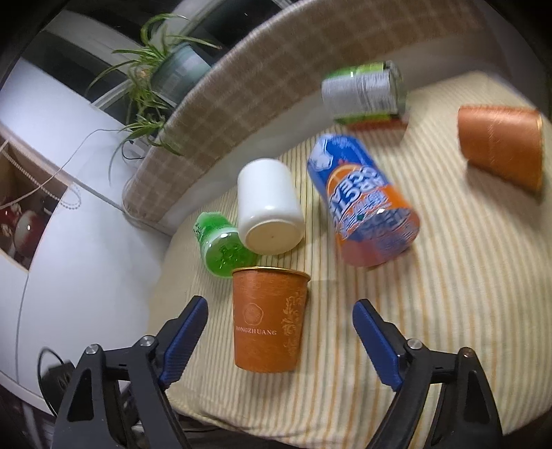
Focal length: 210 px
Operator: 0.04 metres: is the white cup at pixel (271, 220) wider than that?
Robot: Yes.
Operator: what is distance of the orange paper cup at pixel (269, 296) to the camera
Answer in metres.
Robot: 0.158 metres.
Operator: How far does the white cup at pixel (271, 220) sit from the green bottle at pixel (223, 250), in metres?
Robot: 0.083 metres.
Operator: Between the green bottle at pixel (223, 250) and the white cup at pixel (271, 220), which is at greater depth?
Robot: The green bottle.
